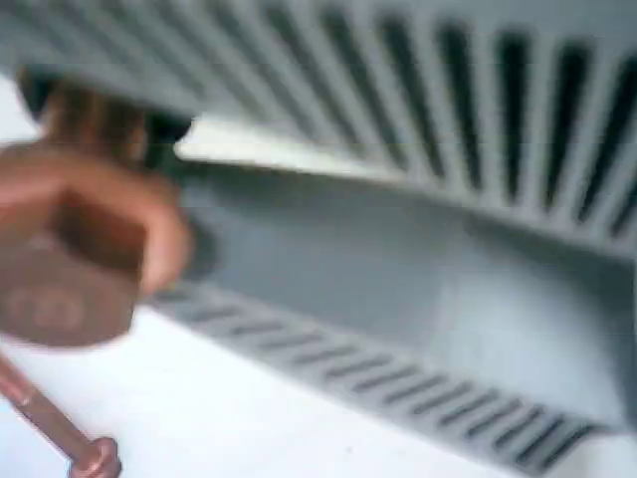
Taking depth into account, what's the distance between the point at (269, 429) and the point at (241, 426) in metres?
0.015
What's the distance from my viewpoint to the point at (269, 429) in metres?
0.232
Looking at this photo, what's the depth of the point at (248, 423) in metres?
0.235
From this vantage point, how far off is the point at (241, 426) in metres?
0.234
